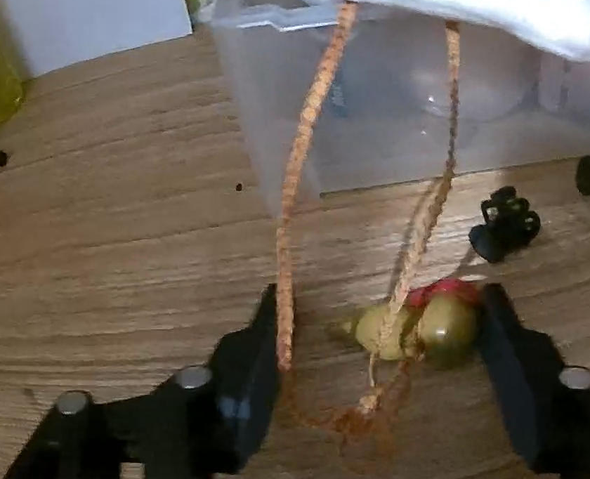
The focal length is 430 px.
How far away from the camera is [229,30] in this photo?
0.09 m

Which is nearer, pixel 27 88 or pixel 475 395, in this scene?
pixel 475 395

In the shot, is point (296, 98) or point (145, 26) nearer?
point (296, 98)

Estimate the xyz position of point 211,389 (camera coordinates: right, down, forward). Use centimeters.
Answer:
(-1.7, 2.9, 8.1)

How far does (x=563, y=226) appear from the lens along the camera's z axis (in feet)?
0.42

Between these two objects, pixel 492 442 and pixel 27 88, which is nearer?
pixel 492 442

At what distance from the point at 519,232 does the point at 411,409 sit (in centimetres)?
6.2

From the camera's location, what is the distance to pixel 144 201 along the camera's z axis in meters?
0.16

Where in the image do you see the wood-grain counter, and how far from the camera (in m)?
(107, 238), 0.158 m

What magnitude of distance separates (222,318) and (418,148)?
0.274ft

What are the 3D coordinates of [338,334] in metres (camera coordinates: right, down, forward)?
(0.012, 0.028, 0.126)

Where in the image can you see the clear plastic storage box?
(275, 126)

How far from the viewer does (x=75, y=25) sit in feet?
0.69

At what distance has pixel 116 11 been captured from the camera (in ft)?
0.68

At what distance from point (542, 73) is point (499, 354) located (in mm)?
81

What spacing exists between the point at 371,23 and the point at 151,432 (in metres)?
0.10

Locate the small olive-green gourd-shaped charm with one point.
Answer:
[423,333]

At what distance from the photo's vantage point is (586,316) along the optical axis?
112 mm

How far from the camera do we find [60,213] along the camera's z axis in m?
0.17

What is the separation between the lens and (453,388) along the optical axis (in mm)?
111
